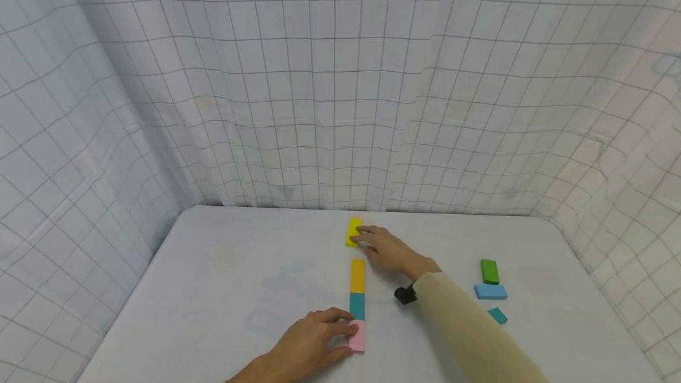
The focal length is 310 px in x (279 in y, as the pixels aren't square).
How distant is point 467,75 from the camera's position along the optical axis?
1.983 ft

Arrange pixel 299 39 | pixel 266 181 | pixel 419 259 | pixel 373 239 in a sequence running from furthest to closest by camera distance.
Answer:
pixel 266 181 > pixel 373 239 > pixel 419 259 > pixel 299 39

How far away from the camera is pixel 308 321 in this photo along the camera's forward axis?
53.8 cm

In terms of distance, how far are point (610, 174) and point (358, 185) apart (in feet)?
1.75

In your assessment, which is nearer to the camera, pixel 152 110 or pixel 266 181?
pixel 152 110

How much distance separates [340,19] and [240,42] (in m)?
0.18

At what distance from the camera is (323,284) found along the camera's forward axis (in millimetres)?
681

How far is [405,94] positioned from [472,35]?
157 mm

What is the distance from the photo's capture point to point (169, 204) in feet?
2.62

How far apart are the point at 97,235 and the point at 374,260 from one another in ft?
1.76

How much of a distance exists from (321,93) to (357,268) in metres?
0.43

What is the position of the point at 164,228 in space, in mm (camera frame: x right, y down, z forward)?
(-454, 107, 785)

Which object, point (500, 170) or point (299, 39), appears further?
point (500, 170)

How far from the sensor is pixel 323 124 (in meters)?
0.67

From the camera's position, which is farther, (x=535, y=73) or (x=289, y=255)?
(x=289, y=255)

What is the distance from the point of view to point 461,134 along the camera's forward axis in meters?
0.70

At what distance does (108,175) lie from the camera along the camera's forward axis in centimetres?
55.8

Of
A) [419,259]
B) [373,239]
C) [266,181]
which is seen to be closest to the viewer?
[419,259]

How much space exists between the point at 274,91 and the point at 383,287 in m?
0.50

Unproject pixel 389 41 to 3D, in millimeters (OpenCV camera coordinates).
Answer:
(89, -302, 556)

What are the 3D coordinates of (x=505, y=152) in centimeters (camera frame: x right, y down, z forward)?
(37.5, -10.0, 71.6)

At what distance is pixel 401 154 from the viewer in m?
0.74

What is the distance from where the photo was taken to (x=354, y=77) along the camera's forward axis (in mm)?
597
